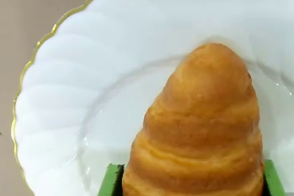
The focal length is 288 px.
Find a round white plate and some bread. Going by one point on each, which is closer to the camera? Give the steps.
Round white plate: pixel (83, 77), depth ≈ 13.3 cm
Bread: pixel (198, 148), depth ≈ 11.1 cm
Compare the depths: 11.1 < 13.3
Closer to the camera: bread
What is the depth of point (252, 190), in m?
0.12
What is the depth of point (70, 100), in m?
0.14
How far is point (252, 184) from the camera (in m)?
0.12
